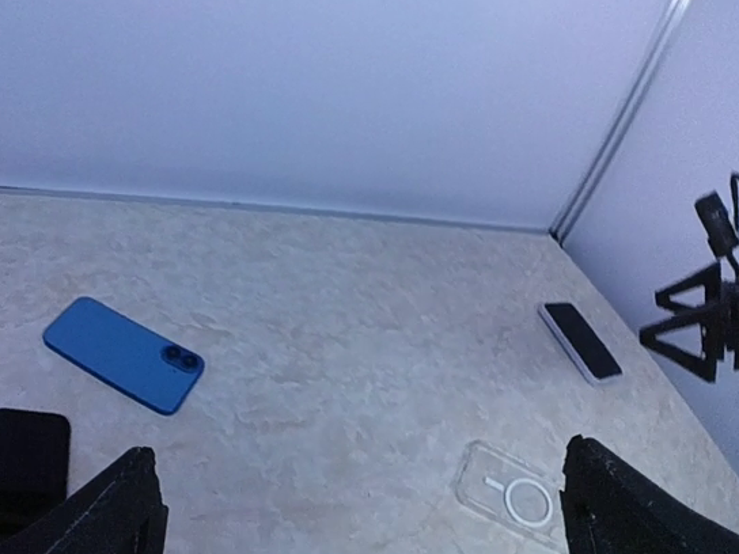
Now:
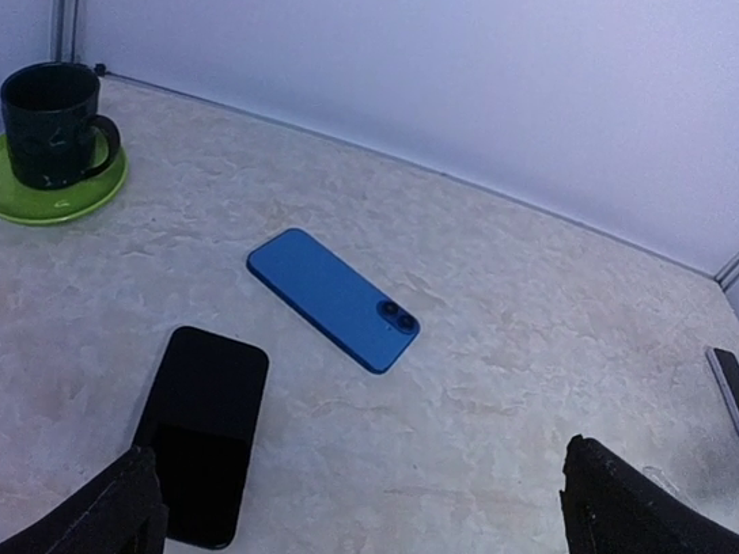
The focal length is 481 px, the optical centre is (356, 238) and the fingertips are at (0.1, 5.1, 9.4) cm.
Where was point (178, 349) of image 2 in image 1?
out of view
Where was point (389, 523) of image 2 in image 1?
[199, 546]
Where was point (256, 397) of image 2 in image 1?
[61, 458]
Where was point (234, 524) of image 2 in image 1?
out of view
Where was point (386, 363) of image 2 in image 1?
[174, 403]
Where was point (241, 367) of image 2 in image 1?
[46, 434]
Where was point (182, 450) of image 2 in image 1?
[11, 513]
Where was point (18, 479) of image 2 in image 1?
out of view
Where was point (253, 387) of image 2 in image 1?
[59, 450]
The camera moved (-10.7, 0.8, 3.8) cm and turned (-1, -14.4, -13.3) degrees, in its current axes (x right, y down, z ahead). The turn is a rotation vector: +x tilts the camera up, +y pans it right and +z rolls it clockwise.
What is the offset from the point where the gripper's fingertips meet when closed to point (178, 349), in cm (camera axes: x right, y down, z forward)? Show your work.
In image 1: out of view, so can't triangulate
Depth by eye ≈ 30.5 cm
Right of the camera ≈ -12.1 cm
Down from the camera ≈ 7.5 cm
Offset = (right, down, depth) - fingertips = (-12.1, 7.5, 30.5) - (0.1, 5.1, 9.4) = (-12.2, 2.4, 21.1) cm
Between the fingers? no
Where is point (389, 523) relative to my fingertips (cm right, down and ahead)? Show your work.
In image 1: (199, 546)
Lens distortion: too large to triangulate
Depth by eye ≈ 27.2 cm
Right of the camera ≈ 2.1 cm
Down from the camera ≈ 18.4 cm
Offset = (right, down, depth) - fingertips = (2.1, 18.4, 27.2) - (0.1, 5.1, 9.4) = (2.0, 13.3, 17.8) cm
Between the fingers? no
